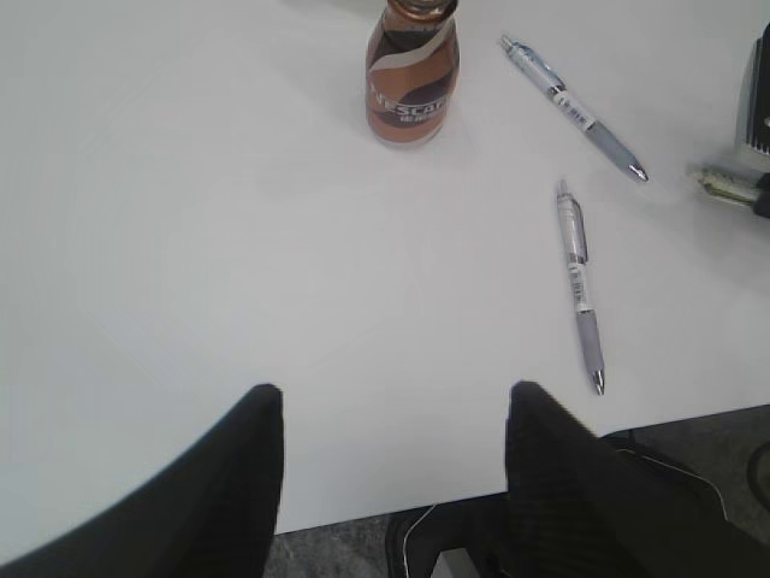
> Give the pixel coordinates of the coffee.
(413, 72)
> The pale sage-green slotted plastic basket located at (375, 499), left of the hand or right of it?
pale sage-green slotted plastic basket not visible
